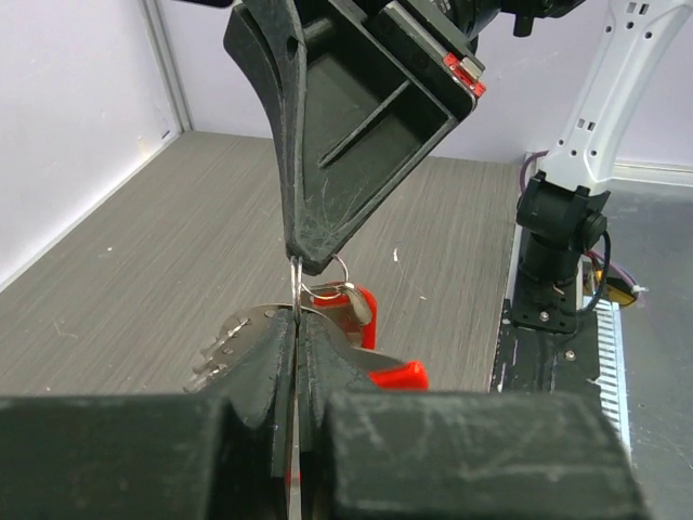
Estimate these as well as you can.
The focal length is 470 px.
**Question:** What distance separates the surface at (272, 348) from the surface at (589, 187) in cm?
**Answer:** 49.3 cm.

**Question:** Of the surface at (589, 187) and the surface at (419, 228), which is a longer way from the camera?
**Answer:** The surface at (419, 228).

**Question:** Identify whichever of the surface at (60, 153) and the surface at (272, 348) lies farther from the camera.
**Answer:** The surface at (60, 153).

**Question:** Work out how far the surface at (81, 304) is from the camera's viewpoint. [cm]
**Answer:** 63.9 cm.

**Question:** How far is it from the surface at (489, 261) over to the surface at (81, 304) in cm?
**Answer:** 58.2 cm.

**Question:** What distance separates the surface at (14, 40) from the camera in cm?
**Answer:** 65.5 cm.

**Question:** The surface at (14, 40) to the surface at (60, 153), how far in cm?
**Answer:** 18.2 cm.

